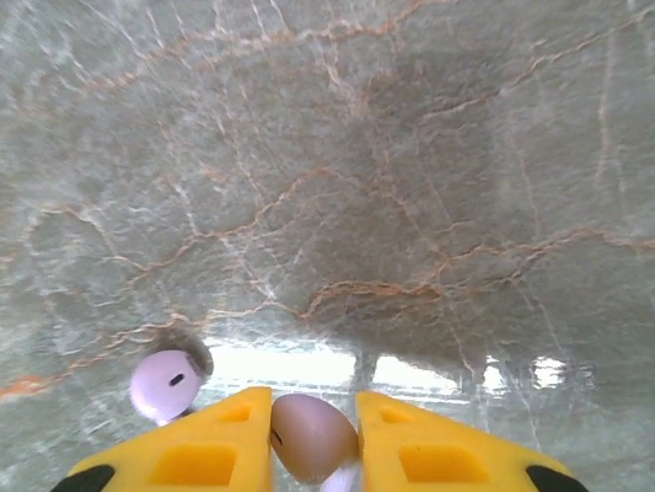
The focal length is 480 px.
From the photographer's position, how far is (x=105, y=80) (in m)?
0.11

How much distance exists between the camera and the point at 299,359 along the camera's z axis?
0.378 ft

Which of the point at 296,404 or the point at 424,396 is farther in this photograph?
the point at 424,396

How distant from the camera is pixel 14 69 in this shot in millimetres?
109

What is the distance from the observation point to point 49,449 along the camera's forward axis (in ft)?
0.46

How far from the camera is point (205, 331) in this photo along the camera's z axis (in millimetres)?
118

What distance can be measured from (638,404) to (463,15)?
0.285 feet

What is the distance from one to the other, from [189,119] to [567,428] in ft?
0.35

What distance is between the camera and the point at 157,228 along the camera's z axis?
0.11m

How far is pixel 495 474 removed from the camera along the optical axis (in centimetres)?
6.3

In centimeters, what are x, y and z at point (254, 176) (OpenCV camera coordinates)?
(-1.6, -1.5, 10.5)

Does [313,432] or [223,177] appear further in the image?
[223,177]

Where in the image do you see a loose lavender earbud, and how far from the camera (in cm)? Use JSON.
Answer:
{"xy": [164, 383], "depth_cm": 11.3}

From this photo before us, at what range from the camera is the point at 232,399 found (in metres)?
0.08

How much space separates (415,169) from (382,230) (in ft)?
0.05

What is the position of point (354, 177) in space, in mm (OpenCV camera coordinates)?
(6, -14, 101)

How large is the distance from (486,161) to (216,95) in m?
0.06
